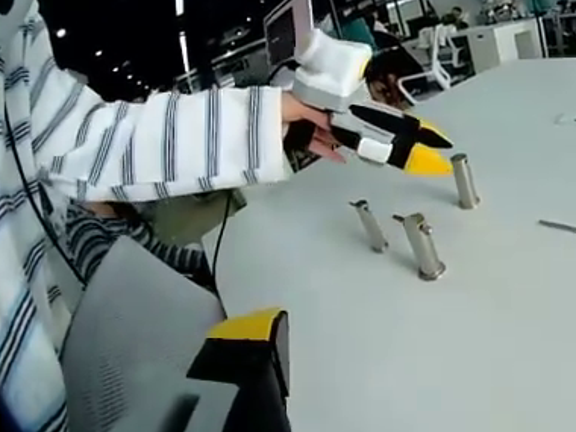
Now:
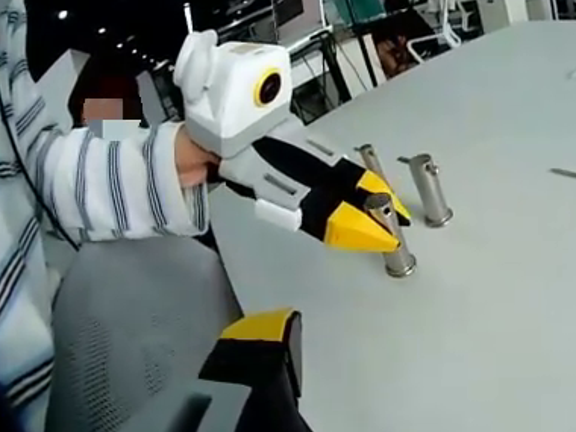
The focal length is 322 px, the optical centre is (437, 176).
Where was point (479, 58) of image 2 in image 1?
[470, 102]
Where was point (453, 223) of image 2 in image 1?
[446, 275]
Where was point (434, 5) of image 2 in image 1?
[424, 41]
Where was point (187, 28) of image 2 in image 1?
[182, 57]
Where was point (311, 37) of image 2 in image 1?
hidden
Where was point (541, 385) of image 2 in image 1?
[529, 424]
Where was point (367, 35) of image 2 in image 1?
hidden
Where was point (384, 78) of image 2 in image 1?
hidden
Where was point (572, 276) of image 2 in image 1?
[557, 325]
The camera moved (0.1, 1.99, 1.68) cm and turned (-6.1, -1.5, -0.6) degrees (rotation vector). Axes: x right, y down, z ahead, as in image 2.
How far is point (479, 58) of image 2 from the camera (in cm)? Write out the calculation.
Match in image 1: (470, 102)
Lens distortion: too large to triangulate
Depth by eye ≈ 74.7 cm
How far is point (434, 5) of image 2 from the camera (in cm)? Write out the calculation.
Match in image 1: (424, 41)
Lens distortion: too large to triangulate
Depth by eye ≈ 325.1 cm
